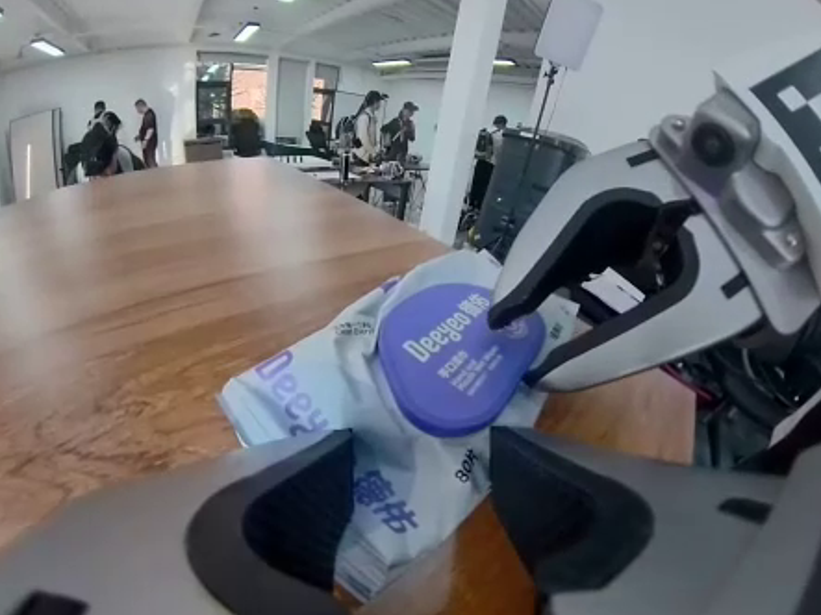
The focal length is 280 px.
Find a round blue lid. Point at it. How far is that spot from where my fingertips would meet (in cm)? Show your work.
Where the fingertips would meet: pixel (439, 418), depth: about 11.0 cm
Round blue lid: pixel (454, 373), depth: about 12.0 cm
Forward = object depth - fingertip depth = 12.0 - 11.0 = 1.0 cm
Right of the fingertips: about 0.7 cm
Down from the fingertips: about -1.7 cm
Distance = sqrt(forward^2 + right^2 + down^2) = sqrt(1.0^2 + 0.7^2 + (-1.7)^2) = 2.1 cm
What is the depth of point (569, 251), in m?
0.127
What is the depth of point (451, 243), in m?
2.453
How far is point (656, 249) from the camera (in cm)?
12.5
